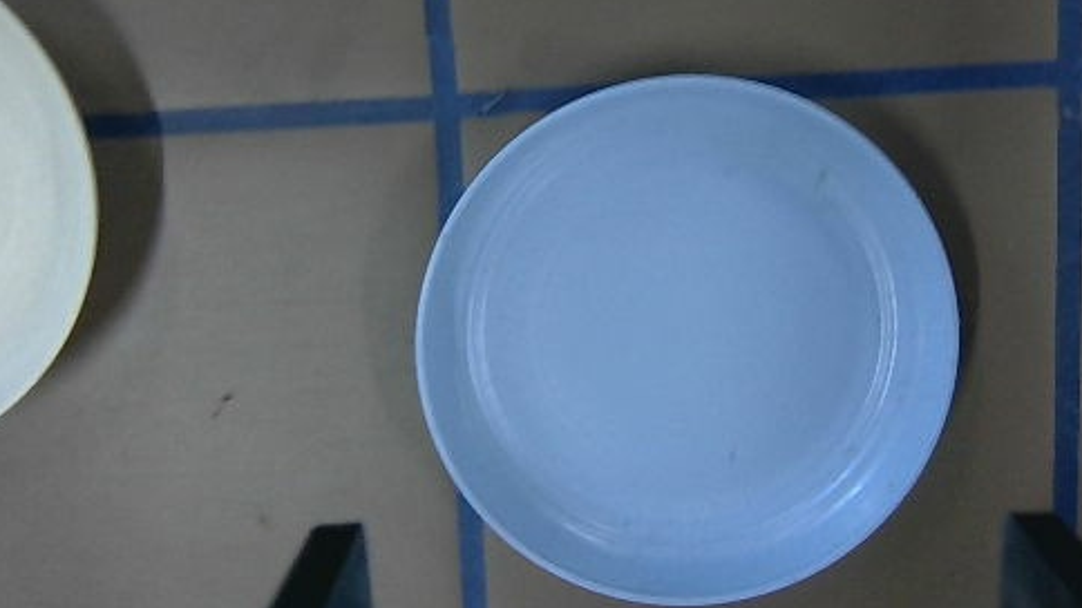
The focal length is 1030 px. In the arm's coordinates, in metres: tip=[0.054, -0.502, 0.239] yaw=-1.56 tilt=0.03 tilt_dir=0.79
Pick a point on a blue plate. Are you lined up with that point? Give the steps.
Blue plate: at (689, 323)
Going straight down, the gripper lands at: (649, 270)
Gap right in the picture ≈ 0.016 m
Gap up in the picture ≈ -0.021 m
Picture right, in the arm's axes = (cos(yaw), sin(yaw)) = (cos(-1.56), sin(-1.56)) = (0.011, -1.000)
Picture up, in the arm's axes = (-sin(yaw), cos(yaw)) = (1.000, 0.011)
Move = gap right * picture right + gap up * picture up = 0.016 * (0.011, -1.000) + (-0.021) * (1.000, 0.011) = (-0.021, -0.016) m
Target = tip + move = (0.054, -0.502) + (-0.021, -0.016) = (0.033, -0.518) m
Length of the move = sqrt((-0.021)^2 + (-0.016)^2) = 0.026 m
Lined up (within 0.02 m)? 0.026 >= 0.02, so no
